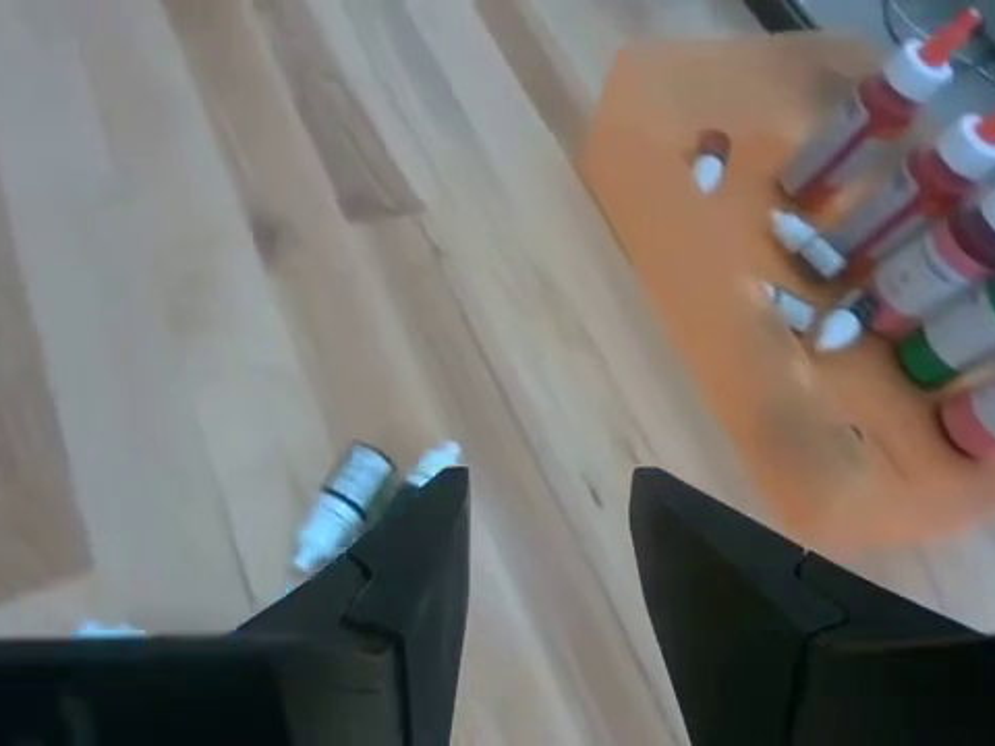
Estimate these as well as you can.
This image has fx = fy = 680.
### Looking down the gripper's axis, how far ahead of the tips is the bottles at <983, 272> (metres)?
Projected onto the approach axis, the distance from the fingertips to the bottles at <983, 272> comes to 0.222 metres.

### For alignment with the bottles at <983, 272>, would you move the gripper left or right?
Relative to the gripper, the bottles at <983, 272> is on the right.

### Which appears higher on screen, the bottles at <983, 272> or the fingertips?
In the picture, the bottles at <983, 272> appears higher than the fingertips.

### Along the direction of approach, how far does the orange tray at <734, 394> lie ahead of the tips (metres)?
Looking down the gripper's axis, the fingertips are behind the orange tray at <734, 394> by 0.185 metres.

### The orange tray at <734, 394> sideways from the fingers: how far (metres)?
With respect to the gripper tips, the lateral displacement of the orange tray at <734, 394> is 0.100 metres right.

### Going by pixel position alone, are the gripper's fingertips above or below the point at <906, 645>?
In the photo, the gripper's fingertips are above the point at <906, 645>.

